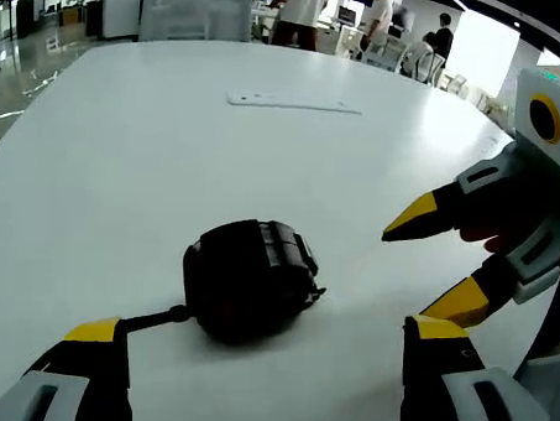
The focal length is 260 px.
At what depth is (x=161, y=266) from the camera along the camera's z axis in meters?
0.200

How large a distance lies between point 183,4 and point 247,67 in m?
0.643

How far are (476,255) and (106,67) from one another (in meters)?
0.821

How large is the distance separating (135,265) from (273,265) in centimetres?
13.2

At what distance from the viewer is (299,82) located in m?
0.552

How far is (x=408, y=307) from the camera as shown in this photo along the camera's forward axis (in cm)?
21.5

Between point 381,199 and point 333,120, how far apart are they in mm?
193

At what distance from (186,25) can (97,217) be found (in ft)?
3.367

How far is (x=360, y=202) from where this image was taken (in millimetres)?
300

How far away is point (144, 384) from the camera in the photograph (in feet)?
0.446

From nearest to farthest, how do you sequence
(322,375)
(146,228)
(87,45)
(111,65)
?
(322,375) < (146,228) < (111,65) < (87,45)

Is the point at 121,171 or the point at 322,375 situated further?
the point at 121,171

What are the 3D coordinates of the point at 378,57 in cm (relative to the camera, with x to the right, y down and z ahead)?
(115.8, -174.6, 250.9)

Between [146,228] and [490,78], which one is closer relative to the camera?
[146,228]

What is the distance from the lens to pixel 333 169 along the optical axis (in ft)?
1.092

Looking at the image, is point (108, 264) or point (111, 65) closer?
point (108, 264)

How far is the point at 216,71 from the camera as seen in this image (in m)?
0.509

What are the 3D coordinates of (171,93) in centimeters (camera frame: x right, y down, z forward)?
(-19.3, -20.4, 40.3)

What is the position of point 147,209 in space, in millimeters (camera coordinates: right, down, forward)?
(-129, 1, 235)

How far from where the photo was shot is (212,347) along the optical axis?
0.168 m

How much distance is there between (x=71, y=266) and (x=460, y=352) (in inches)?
10.61

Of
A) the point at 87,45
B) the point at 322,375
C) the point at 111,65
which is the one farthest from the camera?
the point at 87,45

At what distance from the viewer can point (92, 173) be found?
24.7 centimetres
